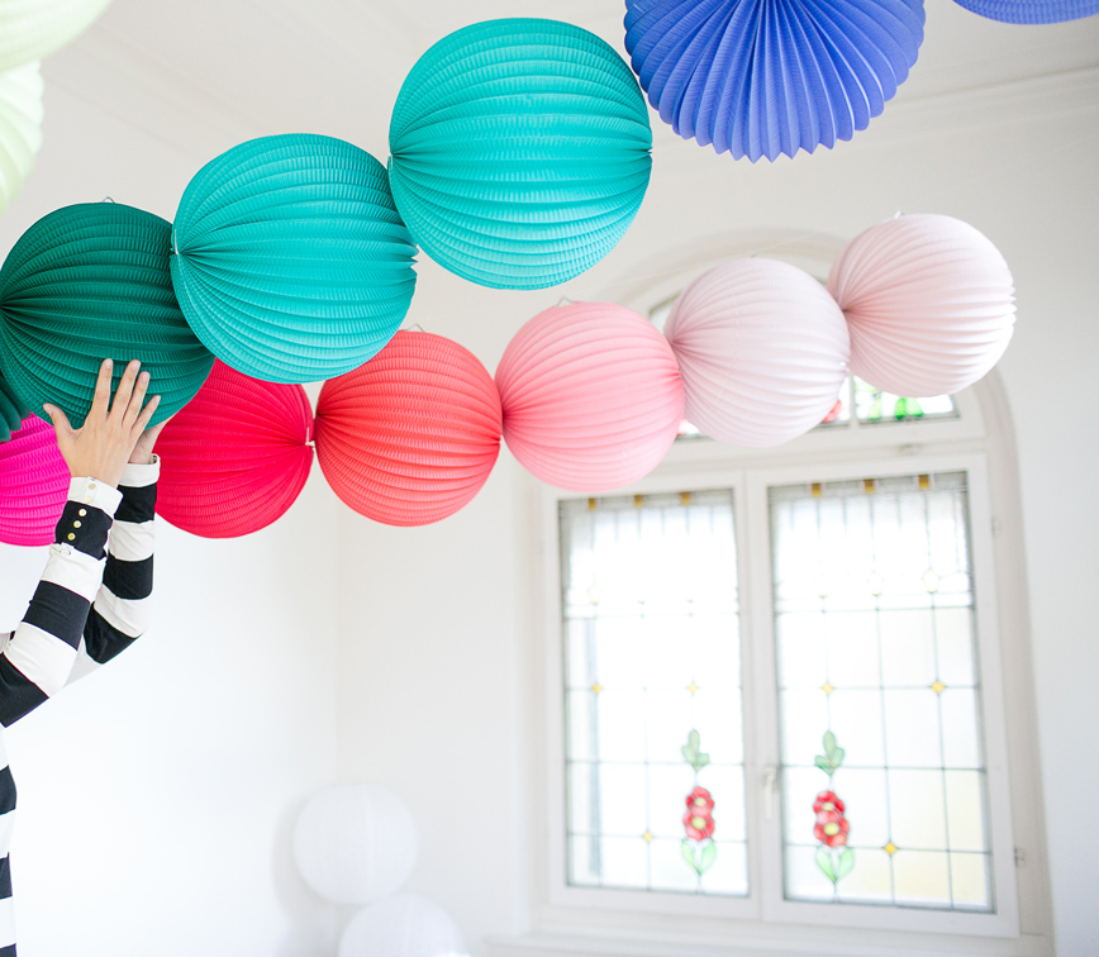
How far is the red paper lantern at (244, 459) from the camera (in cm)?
171.0
